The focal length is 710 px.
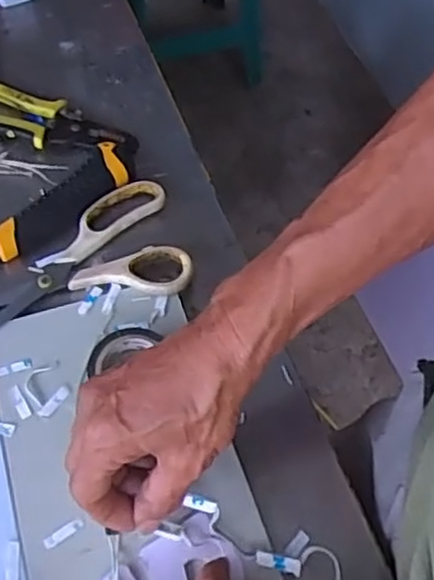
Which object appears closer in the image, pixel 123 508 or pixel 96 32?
pixel 123 508

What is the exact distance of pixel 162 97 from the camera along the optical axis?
0.64 metres

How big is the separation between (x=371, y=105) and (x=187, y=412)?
1.48m

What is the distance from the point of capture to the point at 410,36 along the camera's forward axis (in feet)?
5.68

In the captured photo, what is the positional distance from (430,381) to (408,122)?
0.562 feet

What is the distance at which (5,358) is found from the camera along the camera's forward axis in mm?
494

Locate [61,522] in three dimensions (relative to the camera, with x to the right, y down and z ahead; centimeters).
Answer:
(-9.3, 13.8, 43.8)

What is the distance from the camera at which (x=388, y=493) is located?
45.7 cm

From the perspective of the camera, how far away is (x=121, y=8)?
28.09 inches

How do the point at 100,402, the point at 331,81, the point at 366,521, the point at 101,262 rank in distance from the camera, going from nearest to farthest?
the point at 100,402
the point at 366,521
the point at 101,262
the point at 331,81

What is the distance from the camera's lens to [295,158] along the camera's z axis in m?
1.64

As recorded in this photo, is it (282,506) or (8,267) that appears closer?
(282,506)

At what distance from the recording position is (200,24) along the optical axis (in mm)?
2004

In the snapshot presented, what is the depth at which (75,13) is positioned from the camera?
69.4 centimetres

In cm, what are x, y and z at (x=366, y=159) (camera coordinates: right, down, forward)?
(7.8, -6.8, 36.5)

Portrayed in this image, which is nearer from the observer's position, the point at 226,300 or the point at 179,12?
the point at 226,300

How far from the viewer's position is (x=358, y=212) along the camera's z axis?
35.8cm

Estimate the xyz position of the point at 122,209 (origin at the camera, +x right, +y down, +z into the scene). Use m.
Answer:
(-0.075, -0.064, 0.559)

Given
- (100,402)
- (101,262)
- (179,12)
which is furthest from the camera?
(179,12)

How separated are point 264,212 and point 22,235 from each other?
100.7 cm

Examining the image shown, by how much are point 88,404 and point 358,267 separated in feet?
0.52

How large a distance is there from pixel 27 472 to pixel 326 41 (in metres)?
1.60

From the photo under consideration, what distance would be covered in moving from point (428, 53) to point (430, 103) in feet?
4.99
